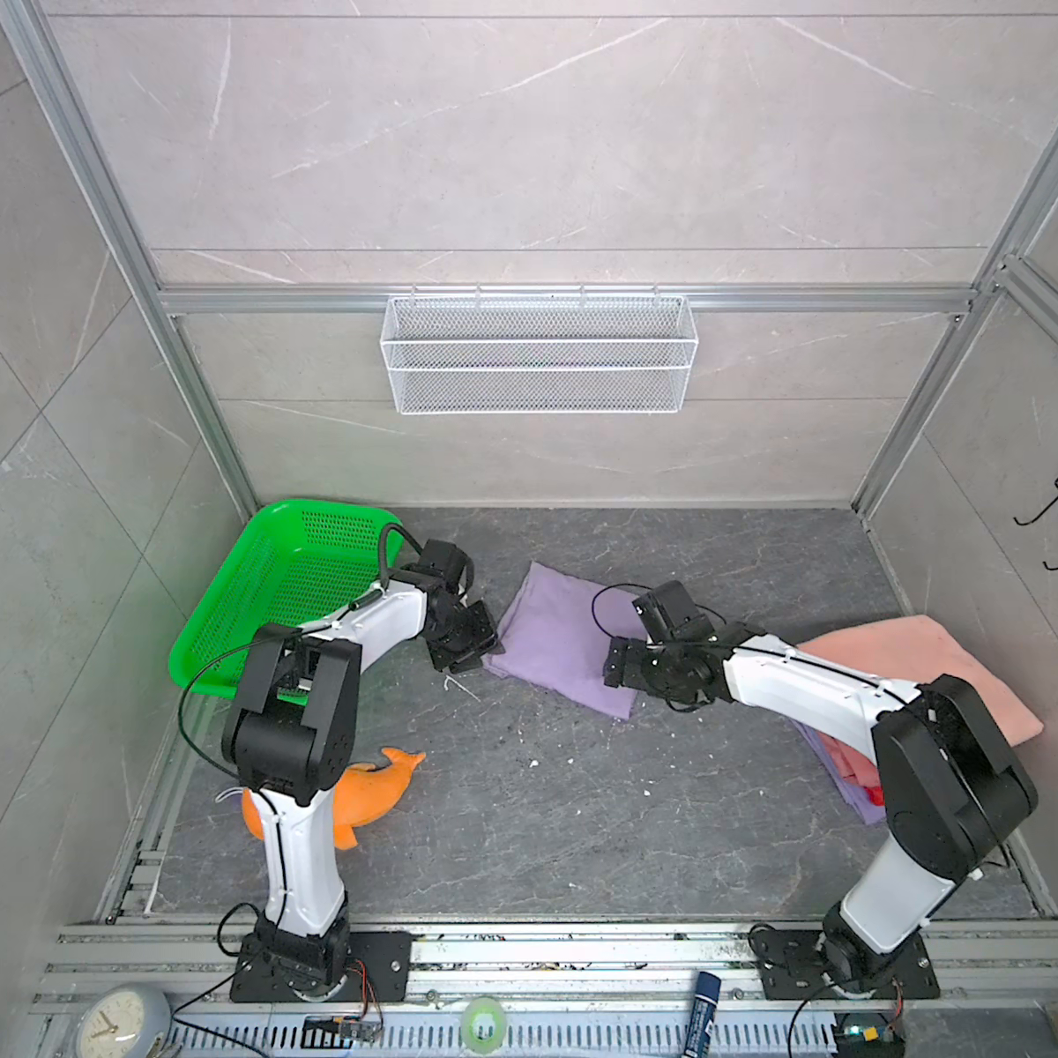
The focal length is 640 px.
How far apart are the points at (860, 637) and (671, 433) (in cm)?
46.3
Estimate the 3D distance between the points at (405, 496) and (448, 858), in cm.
66.8
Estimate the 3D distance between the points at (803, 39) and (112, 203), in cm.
85.6
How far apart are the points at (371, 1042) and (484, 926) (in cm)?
16.6
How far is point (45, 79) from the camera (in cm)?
72.1
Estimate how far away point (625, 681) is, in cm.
83.2
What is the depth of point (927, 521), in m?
1.11
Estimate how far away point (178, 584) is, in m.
1.00
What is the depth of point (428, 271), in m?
0.92
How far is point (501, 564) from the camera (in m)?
1.14
